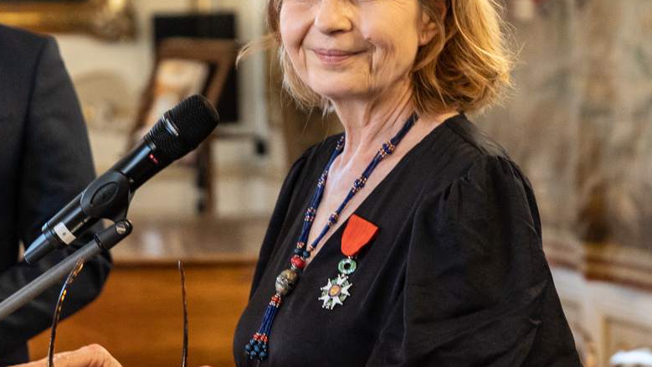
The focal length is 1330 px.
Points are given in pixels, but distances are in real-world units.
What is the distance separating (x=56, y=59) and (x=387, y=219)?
41.5 inches

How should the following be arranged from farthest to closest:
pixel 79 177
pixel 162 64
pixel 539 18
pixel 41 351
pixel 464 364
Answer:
pixel 162 64
pixel 539 18
pixel 41 351
pixel 79 177
pixel 464 364

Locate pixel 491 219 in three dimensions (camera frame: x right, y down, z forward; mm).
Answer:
(190, 41, 1552)

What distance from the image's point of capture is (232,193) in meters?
7.11

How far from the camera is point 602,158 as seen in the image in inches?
160

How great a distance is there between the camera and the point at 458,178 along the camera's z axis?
1.59 m

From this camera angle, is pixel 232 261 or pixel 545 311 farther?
pixel 232 261

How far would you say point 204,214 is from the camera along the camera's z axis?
231 inches

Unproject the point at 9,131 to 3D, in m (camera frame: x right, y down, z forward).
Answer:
(-0.57, -0.09, 2.38)

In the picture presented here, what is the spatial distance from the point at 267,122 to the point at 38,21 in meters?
1.31

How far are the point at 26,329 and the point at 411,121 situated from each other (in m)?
0.87

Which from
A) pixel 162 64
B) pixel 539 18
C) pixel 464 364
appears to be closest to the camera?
pixel 464 364

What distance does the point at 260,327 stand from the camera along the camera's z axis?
174 centimetres

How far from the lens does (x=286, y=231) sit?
192 cm

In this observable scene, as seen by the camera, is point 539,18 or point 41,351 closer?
point 41,351

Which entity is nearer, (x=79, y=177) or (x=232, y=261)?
(x=79, y=177)

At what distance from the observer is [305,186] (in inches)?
77.3

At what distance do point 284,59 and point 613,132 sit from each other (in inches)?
86.6

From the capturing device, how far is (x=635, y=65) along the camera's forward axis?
3.84m

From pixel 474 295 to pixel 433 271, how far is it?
55mm

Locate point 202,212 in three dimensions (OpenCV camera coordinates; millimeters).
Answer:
(-563, 132, 6041)

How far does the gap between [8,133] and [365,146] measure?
2.77 feet

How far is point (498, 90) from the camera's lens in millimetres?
1859
